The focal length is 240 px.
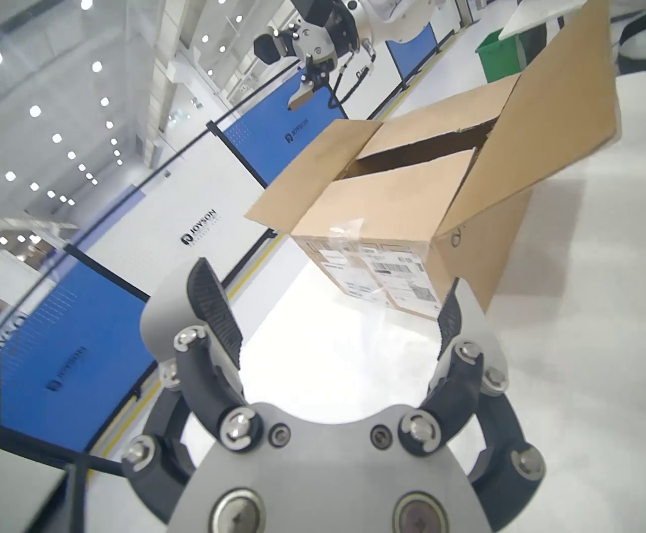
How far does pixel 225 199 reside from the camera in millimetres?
2311

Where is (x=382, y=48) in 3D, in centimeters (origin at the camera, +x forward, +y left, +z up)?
(309.4, -70.7, 294.0)

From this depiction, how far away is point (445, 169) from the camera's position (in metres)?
0.241

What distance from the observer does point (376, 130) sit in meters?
0.462

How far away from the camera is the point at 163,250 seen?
2069 millimetres

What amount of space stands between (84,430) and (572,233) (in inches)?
123.01

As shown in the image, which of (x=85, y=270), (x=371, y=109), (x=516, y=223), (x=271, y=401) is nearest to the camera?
(x=516, y=223)

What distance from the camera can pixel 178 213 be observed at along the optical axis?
209.7 centimetres

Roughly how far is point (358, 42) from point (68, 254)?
2.424m

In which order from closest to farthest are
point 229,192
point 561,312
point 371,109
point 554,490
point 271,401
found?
1. point 554,490
2. point 561,312
3. point 271,401
4. point 229,192
5. point 371,109

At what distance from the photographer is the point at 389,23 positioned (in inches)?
13.57

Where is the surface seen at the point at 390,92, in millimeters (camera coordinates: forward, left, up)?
(3321, -866, 2459)

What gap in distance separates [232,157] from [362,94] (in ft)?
6.338

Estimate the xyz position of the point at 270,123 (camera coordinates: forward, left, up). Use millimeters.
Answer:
(2453, 604, 1484)

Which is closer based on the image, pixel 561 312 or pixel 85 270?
pixel 561 312

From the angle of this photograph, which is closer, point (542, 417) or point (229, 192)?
point (542, 417)

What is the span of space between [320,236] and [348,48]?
31.5 centimetres

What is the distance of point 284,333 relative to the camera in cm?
48.1

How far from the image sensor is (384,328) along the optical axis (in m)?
0.356

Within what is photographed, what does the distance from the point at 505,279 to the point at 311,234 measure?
25.4 centimetres

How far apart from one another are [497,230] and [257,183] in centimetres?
252.9

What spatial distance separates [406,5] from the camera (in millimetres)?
323

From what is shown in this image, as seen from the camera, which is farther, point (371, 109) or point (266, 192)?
point (371, 109)
